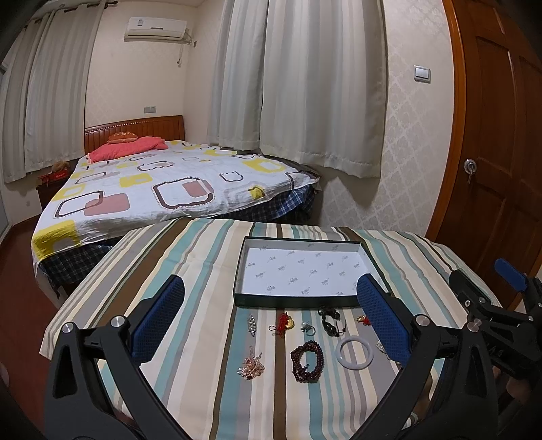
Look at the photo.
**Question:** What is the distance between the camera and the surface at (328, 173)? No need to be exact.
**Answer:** 121 cm

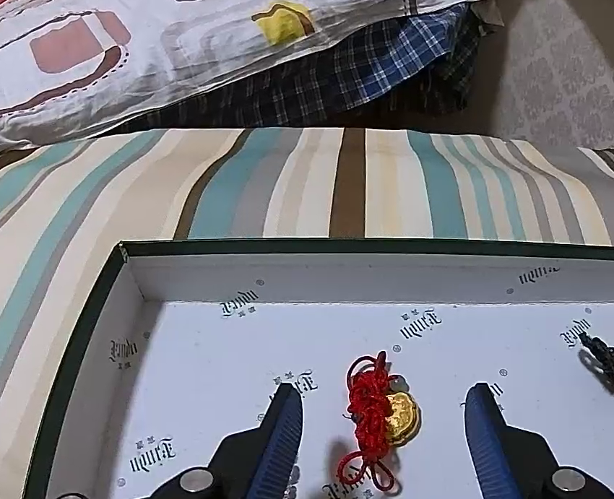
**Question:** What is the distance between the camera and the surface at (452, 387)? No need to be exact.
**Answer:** 16 cm

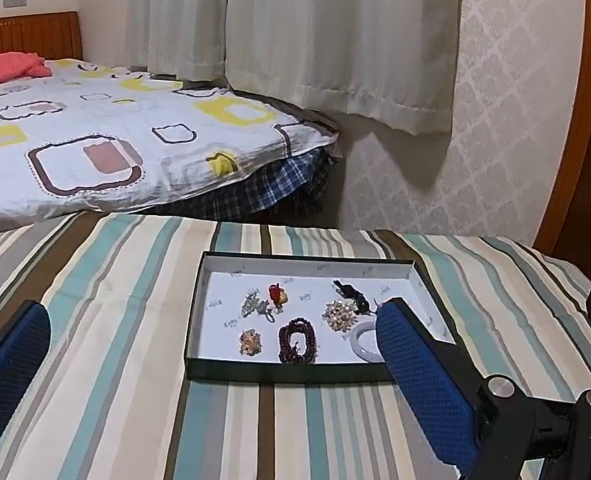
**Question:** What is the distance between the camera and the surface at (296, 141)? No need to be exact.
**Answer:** 117 cm

